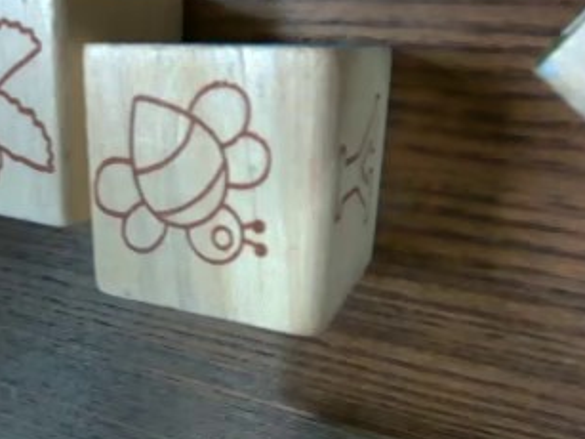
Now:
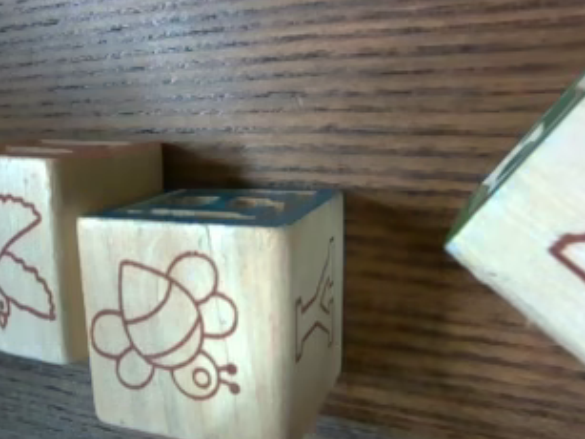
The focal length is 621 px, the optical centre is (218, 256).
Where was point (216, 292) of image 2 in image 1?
[246, 132]
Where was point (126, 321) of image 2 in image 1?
[137, 171]
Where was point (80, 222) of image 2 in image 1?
[88, 50]
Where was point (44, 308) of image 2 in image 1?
[42, 158]
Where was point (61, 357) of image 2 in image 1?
[59, 218]
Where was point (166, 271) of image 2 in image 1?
[188, 108]
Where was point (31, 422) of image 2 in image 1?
[23, 315]
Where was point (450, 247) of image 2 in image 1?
[545, 68]
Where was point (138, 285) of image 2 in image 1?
[153, 126]
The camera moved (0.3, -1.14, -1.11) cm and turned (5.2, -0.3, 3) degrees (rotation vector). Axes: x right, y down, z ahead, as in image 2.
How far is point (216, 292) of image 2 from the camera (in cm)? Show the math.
Same point in image 1: (246, 132)
Lens distortion: small
With the camera's turn undone = (246, 132) rotated by (-5.2, 0.3, -3) degrees = (244, 188)
Shift in y = 188 - 292 = -104 px
Pixels from centre = 188 - 256 = -68 px
Depth = (focal length * move down - pixels from centre * move ahead) / shift = (621 * (-1.14) - (-68) * (-1.11)) / (-104) = (-707.94 - 75.48) / (-104) = -783.42 / (-104) = 7.5 cm
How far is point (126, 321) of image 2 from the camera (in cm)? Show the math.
Same point in image 1: (137, 171)
Lens distortion: small
With the camera's turn undone = (137, 171) rotated by (-5.2, 0.3, -3) degrees = (138, 232)
Shift in y = 232 - 321 = -89 px
Pixels from centre = 232 - 256 = -24 px
Depth = (focal length * move down - pixels from centre * move ahead) / shift = (621 * (-1.14) - (-24) * (-1.11)) / (-89) = (-707.94 - 26.64) / (-89) = -734.58 / (-89) = 8.3 cm
